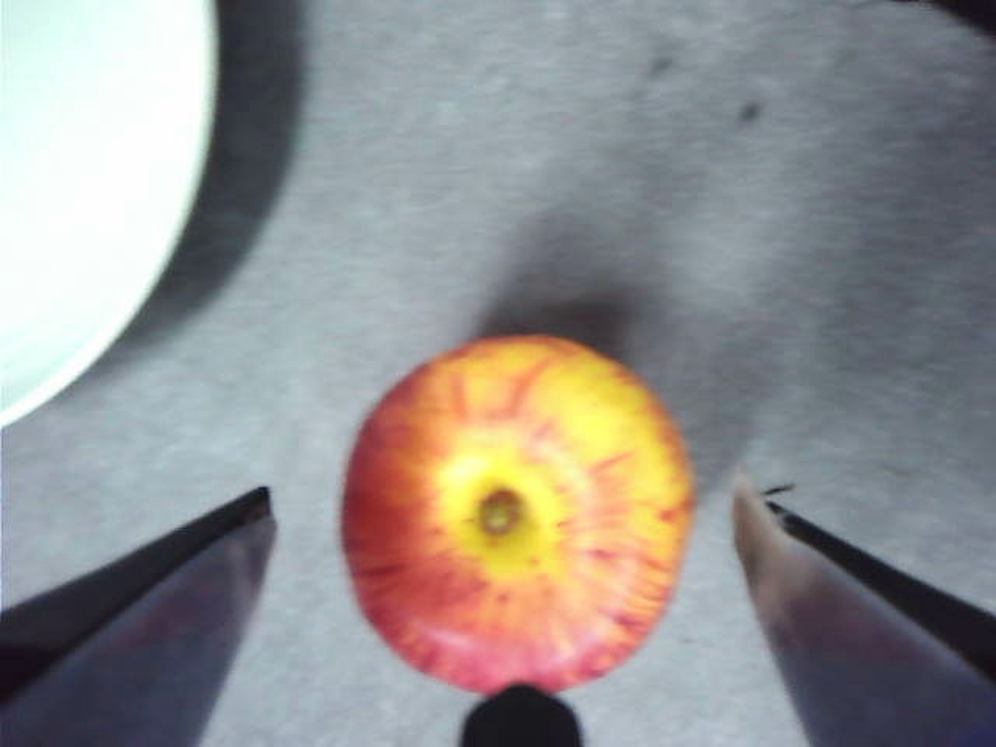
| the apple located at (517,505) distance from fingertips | 0.7 centimetres |
